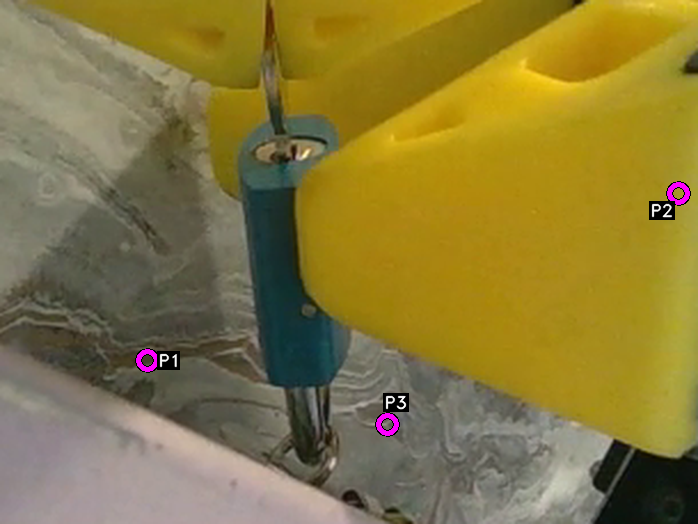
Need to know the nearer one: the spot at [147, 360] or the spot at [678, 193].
spot at [678, 193]
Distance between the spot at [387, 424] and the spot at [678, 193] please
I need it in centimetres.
15.2
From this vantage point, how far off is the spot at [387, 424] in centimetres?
21.0
